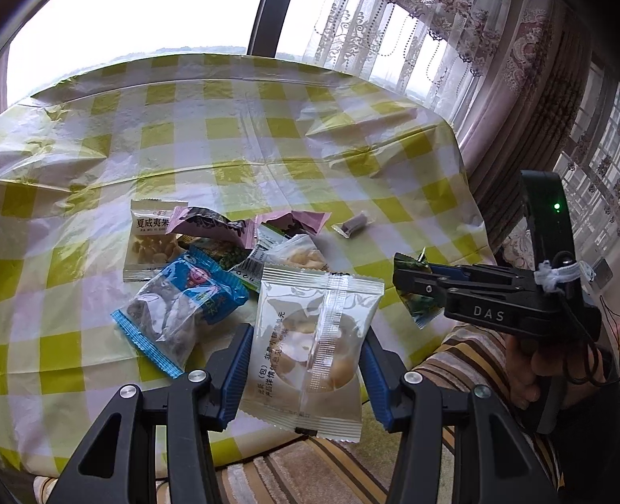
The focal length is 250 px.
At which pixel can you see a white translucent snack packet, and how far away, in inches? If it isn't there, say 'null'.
312,345, 4 inches
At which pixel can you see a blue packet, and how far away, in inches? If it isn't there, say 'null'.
180,305, 6 inches
